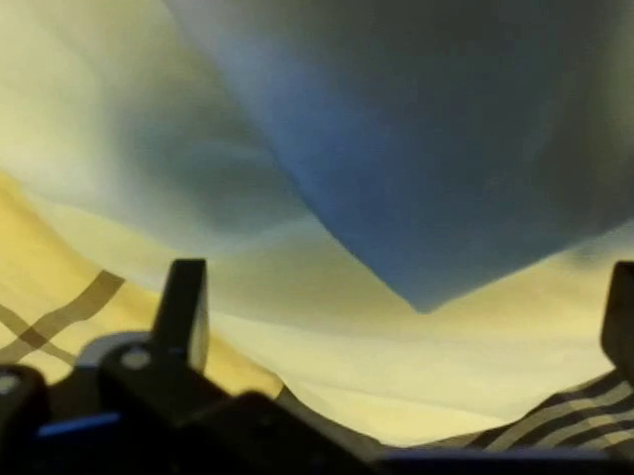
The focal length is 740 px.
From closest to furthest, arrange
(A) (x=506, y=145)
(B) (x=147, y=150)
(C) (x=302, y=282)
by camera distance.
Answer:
(A) (x=506, y=145), (B) (x=147, y=150), (C) (x=302, y=282)

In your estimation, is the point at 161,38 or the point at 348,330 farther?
the point at 348,330

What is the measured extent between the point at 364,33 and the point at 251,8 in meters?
0.020

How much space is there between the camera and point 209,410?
3.75 inches

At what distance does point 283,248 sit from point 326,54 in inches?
2.60

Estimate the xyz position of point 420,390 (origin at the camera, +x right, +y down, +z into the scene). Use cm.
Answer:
(3.1, 4.6, 22.7)

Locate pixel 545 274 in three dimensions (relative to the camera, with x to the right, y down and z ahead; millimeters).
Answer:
(54, 9, 180)

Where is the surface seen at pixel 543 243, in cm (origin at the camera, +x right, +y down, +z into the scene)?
(4.6, 0.1, 15.5)

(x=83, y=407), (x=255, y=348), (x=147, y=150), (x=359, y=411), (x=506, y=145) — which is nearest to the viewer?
(x=83, y=407)

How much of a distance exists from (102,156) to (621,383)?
0.199 m

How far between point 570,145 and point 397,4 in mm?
43

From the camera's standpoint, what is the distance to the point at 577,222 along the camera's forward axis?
0.154m

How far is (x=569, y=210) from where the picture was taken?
15.1 centimetres

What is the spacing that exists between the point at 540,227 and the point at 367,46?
0.053 metres

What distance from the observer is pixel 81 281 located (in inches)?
10.14

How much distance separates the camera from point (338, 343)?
0.212 metres

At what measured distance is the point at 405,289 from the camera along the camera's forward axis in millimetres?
157

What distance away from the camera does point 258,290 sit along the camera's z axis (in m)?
0.199

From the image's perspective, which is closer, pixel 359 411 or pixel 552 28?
pixel 552 28

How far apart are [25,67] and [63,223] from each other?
5.4cm

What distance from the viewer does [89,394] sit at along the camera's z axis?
11.2cm

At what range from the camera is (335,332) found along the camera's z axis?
0.206m
